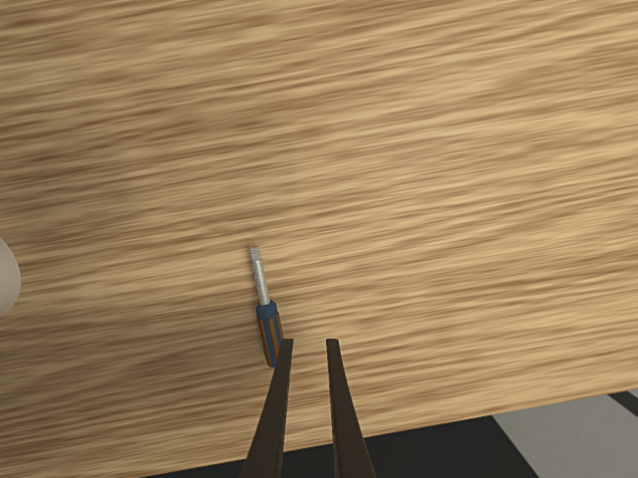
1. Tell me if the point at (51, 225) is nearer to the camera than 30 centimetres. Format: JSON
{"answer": true}
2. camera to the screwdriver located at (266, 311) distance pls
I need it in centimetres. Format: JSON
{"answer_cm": 21.5}
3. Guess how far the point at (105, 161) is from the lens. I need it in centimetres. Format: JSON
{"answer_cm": 20.2}
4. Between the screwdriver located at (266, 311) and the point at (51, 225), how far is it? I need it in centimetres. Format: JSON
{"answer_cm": 17.1}
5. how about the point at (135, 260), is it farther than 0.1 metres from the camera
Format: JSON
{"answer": true}
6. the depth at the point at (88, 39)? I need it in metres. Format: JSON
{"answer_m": 0.184}
